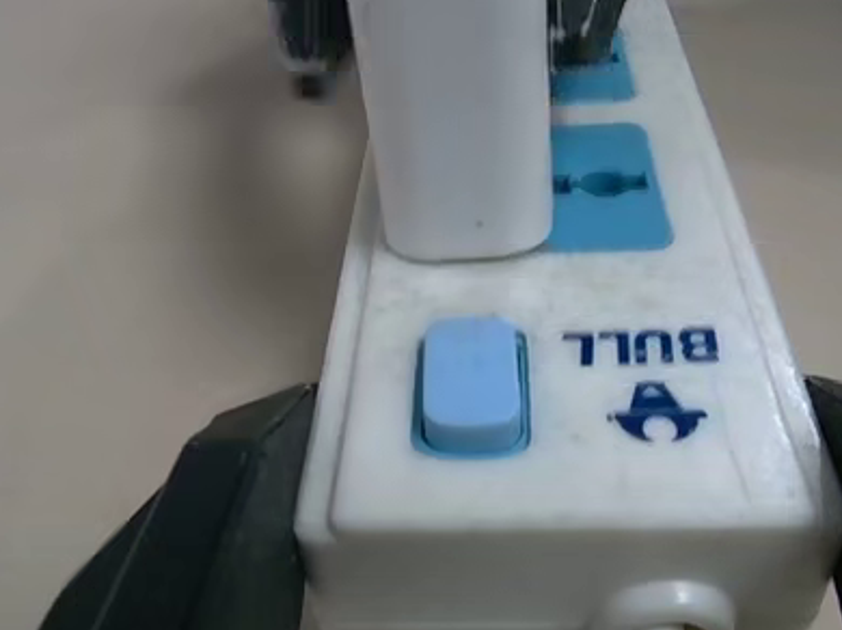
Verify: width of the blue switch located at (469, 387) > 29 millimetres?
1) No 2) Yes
1
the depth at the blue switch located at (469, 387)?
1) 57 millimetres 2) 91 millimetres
2
